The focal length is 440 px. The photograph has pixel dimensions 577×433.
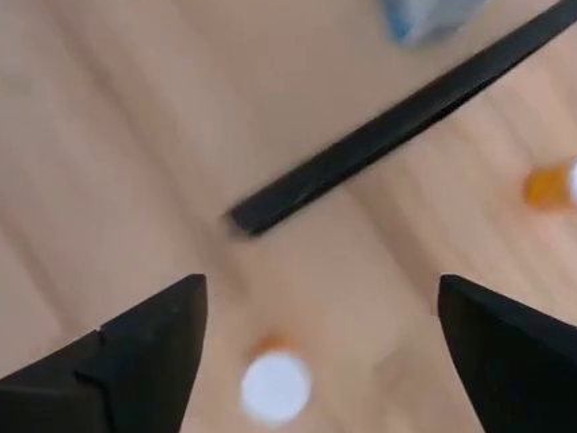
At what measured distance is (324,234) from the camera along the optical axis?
362 millimetres

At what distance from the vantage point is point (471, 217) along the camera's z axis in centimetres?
36.9

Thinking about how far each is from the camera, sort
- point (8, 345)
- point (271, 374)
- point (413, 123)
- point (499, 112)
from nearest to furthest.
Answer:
point (413, 123)
point (271, 374)
point (8, 345)
point (499, 112)

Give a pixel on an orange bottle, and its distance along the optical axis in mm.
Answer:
(274, 387), 286 mm

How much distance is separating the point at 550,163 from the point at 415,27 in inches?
9.62

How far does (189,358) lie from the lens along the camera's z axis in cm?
9.1

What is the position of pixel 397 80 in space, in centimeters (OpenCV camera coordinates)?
(9.2, -11.6, 37.2)

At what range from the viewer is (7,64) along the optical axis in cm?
35.4

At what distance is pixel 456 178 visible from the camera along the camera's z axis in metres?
0.37

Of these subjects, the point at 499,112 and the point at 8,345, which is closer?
the point at 8,345

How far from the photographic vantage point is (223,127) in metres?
0.36

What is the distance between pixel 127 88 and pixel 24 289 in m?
0.18

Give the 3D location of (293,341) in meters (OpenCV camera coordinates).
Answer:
(0.004, 0.101, 0.355)

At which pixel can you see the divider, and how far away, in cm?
(398,126), 18.5 cm

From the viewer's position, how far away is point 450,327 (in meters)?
0.10

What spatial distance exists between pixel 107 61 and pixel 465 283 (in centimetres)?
35.2

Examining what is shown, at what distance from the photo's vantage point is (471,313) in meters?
0.09

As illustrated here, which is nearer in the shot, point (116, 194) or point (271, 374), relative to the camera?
point (271, 374)

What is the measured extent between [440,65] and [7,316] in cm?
41.1
